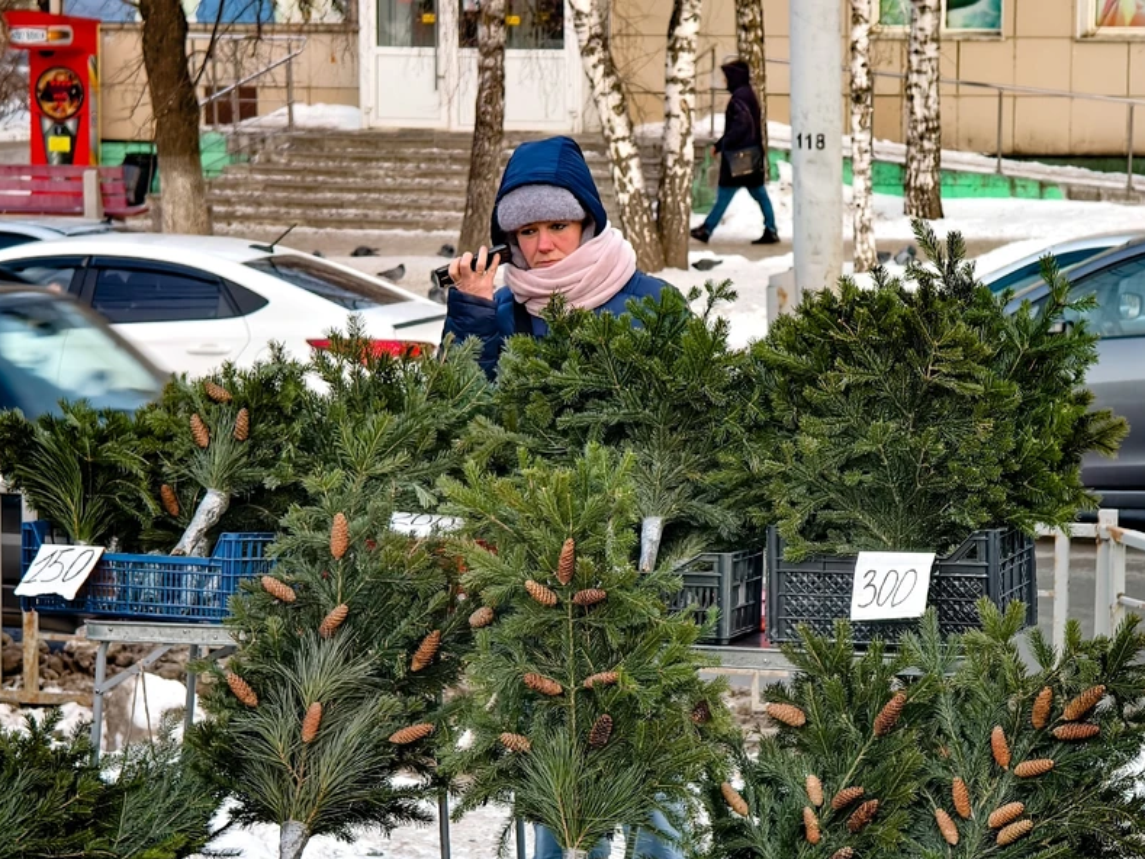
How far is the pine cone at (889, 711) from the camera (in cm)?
953.9
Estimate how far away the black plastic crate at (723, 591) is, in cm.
1049.2
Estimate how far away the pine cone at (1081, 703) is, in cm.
945.3
